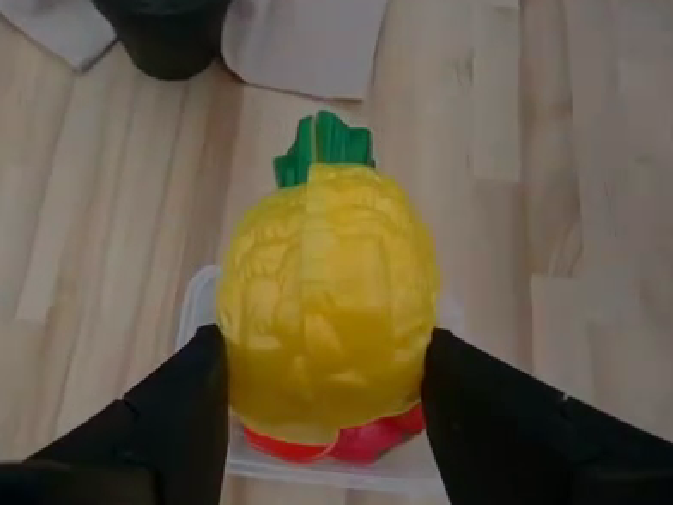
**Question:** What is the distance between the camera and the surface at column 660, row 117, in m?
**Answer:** 0.545

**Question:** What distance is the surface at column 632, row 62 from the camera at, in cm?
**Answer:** 56.2

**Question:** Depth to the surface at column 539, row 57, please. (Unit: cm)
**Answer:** 54.5

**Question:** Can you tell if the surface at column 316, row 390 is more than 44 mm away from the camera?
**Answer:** Yes

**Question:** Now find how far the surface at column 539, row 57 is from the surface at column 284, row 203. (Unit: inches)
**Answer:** 20.2

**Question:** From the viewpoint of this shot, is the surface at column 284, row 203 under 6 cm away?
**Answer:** No

